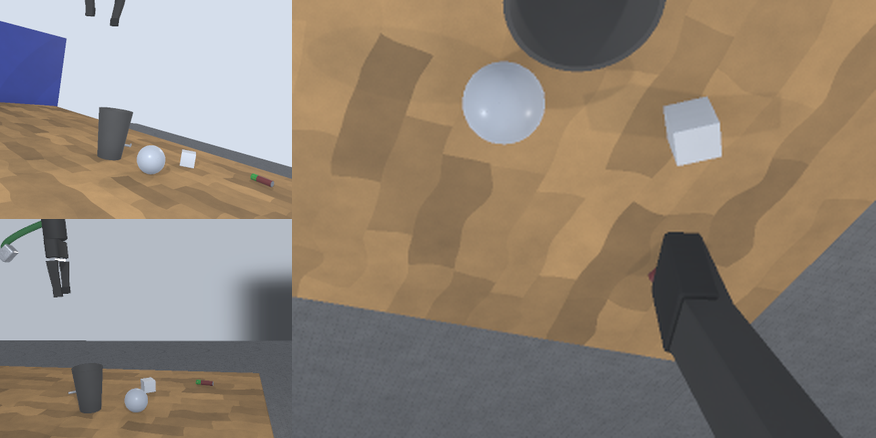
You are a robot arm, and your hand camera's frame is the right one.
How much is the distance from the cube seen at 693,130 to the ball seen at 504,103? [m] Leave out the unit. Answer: 0.143
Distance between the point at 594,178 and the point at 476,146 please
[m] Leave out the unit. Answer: 0.104
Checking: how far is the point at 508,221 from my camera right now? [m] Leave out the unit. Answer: 0.545
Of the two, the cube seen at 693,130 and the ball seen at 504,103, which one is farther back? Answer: cube
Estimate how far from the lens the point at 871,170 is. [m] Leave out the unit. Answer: 0.553
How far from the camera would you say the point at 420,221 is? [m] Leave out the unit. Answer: 0.532
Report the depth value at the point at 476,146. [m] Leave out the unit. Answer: 0.480
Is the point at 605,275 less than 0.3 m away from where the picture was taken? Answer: no
